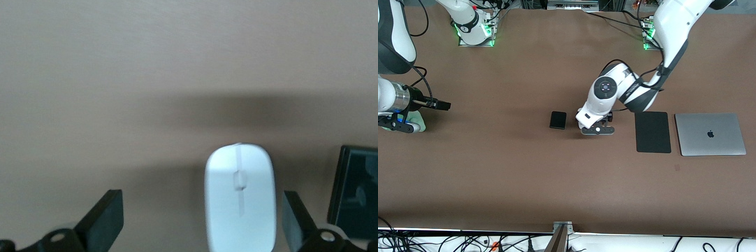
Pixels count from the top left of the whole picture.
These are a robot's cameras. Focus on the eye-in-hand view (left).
### How much further along its pointing direction must the tool tip go to reach the level of the mouse at (240, 200) in centimetres?
Roughly 6.2 centimeters

### left shift needed to align gripper with the mouse at (240, 200)?
No

### From the wrist camera's point of view, how high or low is the mouse at (240, 200) relative to the gripper's aim in centimetres?
Down: 3.3 centimeters

